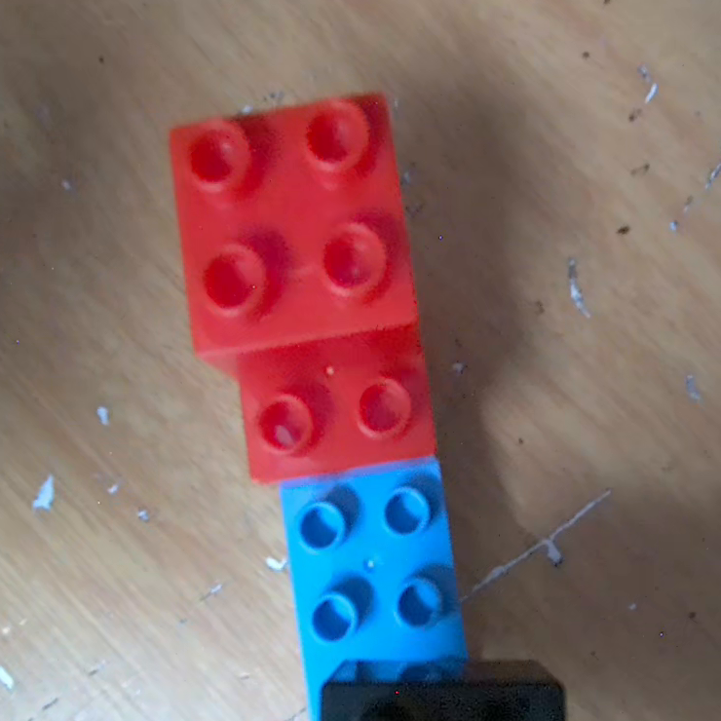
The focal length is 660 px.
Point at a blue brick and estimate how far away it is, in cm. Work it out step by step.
Pixel: (366, 522)
Edges: (295, 608), (456, 586)
Apparent span = √((456 - 295)² + (608 - 586)²) = 162 px
Real span ≈ 2.9 cm
Distance from the camera = focal length × real span / apparent span = 660 × 2.9 / 162 = 11.8 cm
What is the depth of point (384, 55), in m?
0.154
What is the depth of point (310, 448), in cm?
10.7
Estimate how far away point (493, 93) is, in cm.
15.2
